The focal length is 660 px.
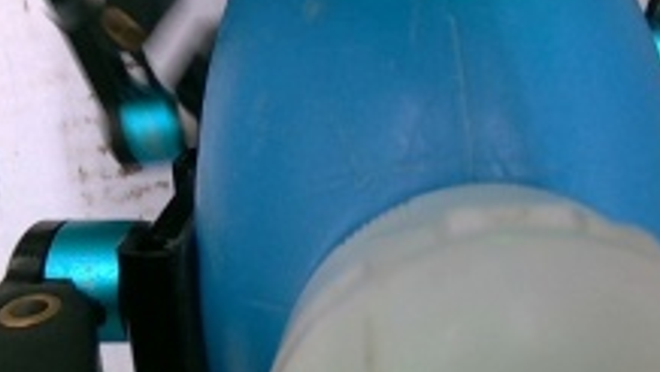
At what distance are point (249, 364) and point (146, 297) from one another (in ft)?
0.060

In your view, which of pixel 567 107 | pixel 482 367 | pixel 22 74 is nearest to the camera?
pixel 482 367

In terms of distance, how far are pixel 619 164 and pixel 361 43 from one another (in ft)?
0.117

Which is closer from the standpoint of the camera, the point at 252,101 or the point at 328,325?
the point at 328,325

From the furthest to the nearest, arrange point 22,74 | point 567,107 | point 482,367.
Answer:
point 22,74 > point 567,107 > point 482,367

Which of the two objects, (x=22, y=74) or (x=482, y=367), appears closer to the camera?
(x=482, y=367)

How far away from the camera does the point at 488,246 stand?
67mm

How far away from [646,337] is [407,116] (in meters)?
0.036

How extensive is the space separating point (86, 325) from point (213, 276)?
0.017 metres

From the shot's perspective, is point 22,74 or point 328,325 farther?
point 22,74

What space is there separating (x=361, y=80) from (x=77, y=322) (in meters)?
0.046

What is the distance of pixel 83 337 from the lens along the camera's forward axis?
0.080 m

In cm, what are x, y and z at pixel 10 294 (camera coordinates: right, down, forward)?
(-4.2, 1.4, 8.8)

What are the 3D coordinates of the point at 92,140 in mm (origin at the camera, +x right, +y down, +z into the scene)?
(-104, -20, 295)

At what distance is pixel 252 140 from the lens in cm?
8.8

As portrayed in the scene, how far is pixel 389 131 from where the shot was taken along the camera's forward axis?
8.0 cm

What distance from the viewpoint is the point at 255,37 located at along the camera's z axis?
92 mm

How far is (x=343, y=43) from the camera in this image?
85 millimetres

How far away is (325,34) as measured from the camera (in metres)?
0.086

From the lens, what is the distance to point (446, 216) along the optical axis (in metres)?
0.071

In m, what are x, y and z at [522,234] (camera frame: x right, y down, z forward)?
(0.020, 0.005, 0.067)

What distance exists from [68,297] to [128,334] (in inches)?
0.48

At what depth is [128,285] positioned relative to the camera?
3.70 inches
